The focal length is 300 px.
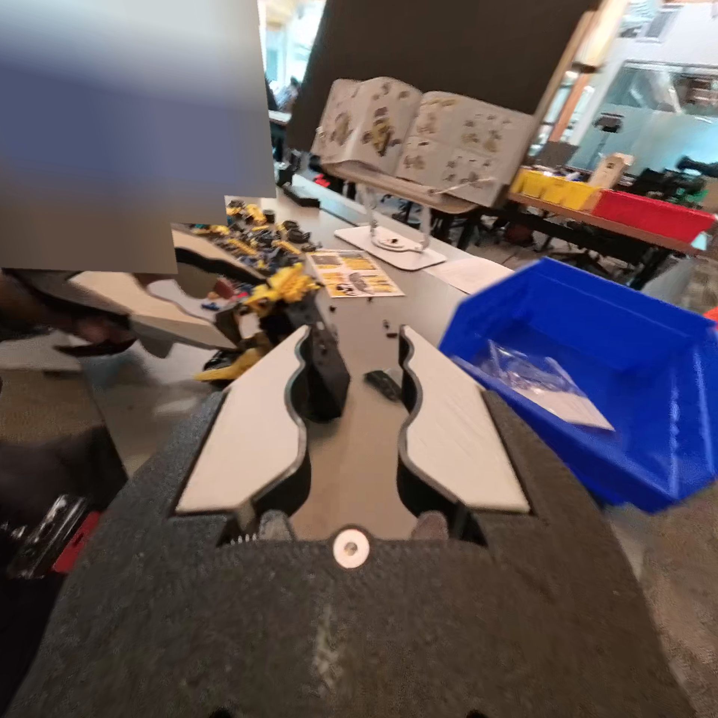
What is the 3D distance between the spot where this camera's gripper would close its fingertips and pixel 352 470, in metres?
0.137

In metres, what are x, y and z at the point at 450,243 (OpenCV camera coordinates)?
(0.971, -1.224, 3.185)

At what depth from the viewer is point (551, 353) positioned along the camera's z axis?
1.431ft

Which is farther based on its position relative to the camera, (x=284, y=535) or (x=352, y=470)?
(x=352, y=470)

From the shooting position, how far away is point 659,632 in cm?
82.7

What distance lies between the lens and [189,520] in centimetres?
6.0

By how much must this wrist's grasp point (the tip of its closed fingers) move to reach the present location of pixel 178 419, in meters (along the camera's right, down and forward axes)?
(-0.151, 0.064, 0.099)

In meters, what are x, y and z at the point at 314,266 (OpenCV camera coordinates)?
(-0.078, -0.164, 0.531)

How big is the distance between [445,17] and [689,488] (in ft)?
2.184

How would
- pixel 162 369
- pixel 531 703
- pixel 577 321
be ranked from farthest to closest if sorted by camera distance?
pixel 577 321 > pixel 162 369 > pixel 531 703

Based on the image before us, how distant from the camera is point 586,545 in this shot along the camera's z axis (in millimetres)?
57

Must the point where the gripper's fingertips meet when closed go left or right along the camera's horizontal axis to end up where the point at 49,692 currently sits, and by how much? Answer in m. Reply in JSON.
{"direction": "left", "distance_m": 0.042}

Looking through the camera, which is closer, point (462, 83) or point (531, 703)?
point (531, 703)

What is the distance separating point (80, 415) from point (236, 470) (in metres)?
1.345

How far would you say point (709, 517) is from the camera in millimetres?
1147

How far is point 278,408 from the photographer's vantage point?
3.44 inches

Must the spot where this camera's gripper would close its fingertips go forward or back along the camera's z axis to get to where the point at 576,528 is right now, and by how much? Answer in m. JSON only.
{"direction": "back", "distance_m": 0.093}

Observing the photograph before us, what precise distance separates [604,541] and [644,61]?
7.755m

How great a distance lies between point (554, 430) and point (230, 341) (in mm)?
266

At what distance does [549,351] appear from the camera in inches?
17.22

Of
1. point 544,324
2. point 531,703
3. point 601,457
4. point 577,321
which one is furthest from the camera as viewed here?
point 544,324

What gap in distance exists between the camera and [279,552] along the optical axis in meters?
0.052

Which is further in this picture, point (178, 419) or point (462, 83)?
point (462, 83)

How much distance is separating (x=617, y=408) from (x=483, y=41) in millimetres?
546

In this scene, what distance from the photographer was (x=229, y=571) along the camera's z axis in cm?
4.9

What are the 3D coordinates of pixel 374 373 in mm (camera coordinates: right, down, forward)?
(16, 15, 317)
